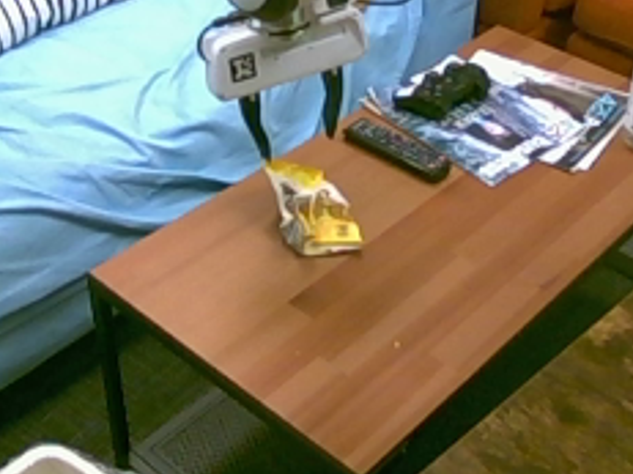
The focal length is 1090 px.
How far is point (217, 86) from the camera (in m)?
1.237
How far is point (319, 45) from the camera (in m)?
1.273
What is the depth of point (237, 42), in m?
1.225
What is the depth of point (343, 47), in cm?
128.9
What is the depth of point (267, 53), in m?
1.251
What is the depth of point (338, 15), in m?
1.257
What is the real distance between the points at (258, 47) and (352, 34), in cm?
11.8
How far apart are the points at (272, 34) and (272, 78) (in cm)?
5.5
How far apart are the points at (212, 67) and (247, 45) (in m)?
0.047
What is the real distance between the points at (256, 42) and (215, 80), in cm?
6.3
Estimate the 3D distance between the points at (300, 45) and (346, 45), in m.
0.061
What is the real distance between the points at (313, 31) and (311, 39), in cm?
1.0
